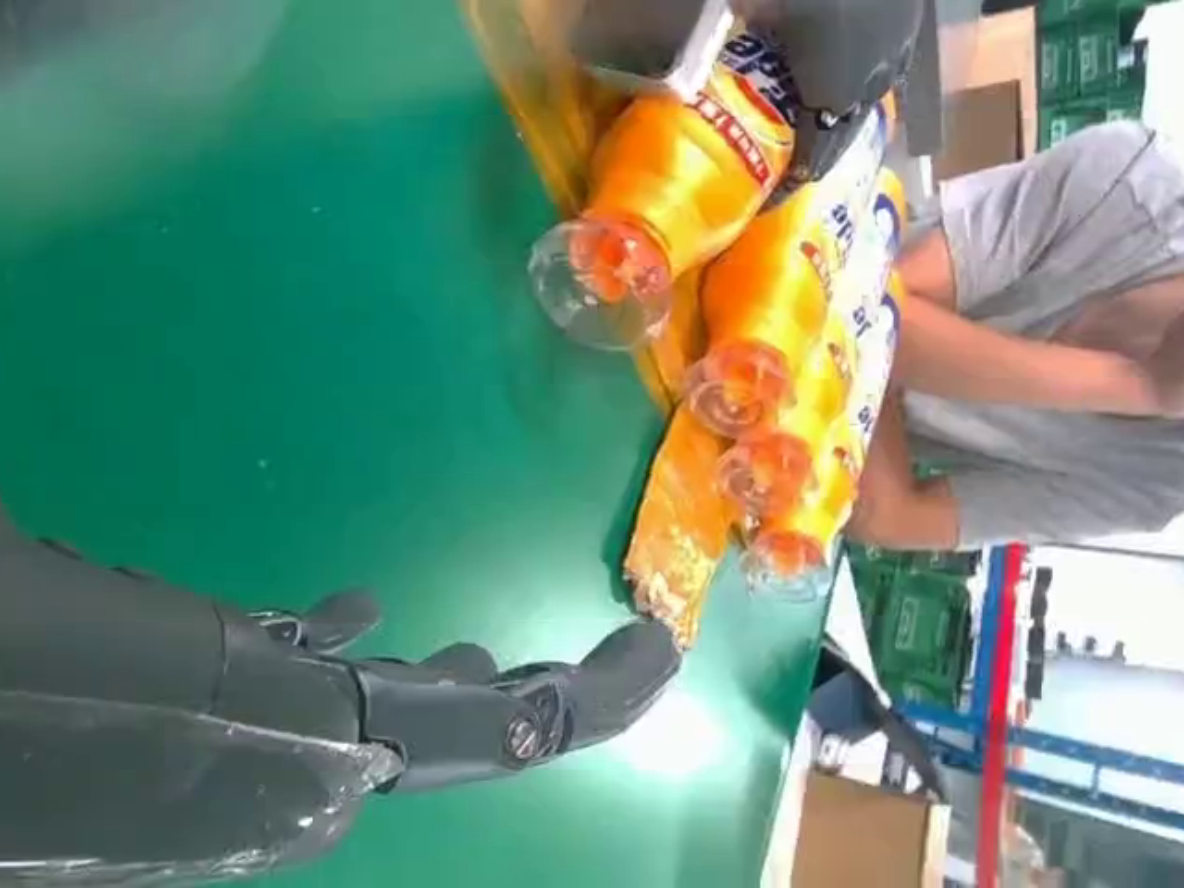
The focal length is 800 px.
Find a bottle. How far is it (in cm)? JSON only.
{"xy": [690, 161], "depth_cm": 36.6}
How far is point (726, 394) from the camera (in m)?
0.49
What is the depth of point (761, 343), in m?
0.46
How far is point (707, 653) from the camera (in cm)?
60.7
